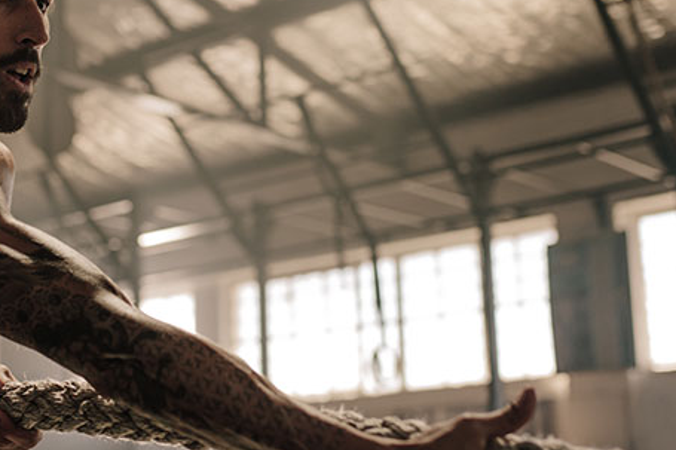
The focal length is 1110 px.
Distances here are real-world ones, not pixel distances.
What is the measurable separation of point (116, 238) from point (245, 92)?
1.88 meters

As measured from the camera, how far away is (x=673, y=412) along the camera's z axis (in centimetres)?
844

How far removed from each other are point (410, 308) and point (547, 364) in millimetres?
1519

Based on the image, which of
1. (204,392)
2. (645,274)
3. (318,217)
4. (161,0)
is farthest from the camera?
(318,217)

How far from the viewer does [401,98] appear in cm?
843

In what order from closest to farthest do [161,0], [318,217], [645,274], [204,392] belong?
[204,392] < [161,0] < [645,274] < [318,217]

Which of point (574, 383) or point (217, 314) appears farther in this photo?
point (217, 314)

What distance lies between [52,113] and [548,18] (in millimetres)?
3452

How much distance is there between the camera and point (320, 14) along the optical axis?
7.17 meters

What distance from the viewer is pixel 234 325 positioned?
1204 cm

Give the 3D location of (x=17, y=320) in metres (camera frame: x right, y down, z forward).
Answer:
(-0.33, 0.10, 1.10)

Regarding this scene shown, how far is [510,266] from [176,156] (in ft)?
10.1

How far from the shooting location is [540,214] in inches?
353

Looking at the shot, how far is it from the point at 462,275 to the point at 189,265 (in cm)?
336

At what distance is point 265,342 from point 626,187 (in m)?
3.05

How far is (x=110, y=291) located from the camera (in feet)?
3.72

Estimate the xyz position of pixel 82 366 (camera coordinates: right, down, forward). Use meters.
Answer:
(-0.25, 0.14, 1.06)

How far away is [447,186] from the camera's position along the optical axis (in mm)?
9462

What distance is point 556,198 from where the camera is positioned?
8640 mm

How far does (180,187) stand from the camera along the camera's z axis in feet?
32.5

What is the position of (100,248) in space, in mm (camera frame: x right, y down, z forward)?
(-1989, 200, 9155)

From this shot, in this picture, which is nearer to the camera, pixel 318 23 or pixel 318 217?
pixel 318 23

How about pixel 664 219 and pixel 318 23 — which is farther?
pixel 664 219
